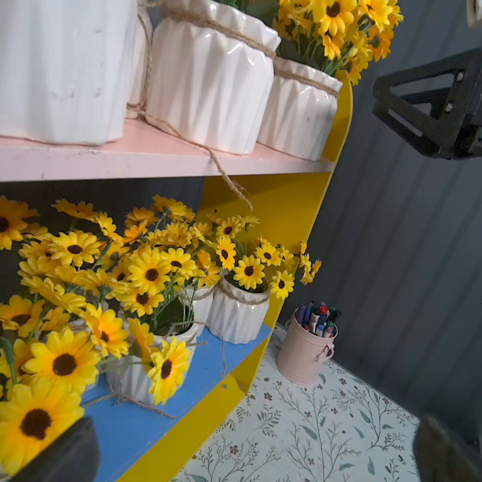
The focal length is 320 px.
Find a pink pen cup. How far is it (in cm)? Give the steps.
Pixel: (307, 350)
Endpoints: (281, 346), (323, 364)
Apparent span = sqrt((323 - 281)^2 + (364 - 346)^2) = 46 px
True span ≈ 8.8 cm
Depth = focal length * true span / apparent span = 320 * 8.8 / 46 = 61.2 cm
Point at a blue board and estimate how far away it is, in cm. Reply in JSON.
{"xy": [131, 428], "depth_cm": 31.8}
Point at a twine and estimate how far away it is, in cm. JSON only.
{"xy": [304, 79], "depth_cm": 30.2}
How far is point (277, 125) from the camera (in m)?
0.311
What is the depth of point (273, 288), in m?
0.441
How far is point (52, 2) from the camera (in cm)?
10.5
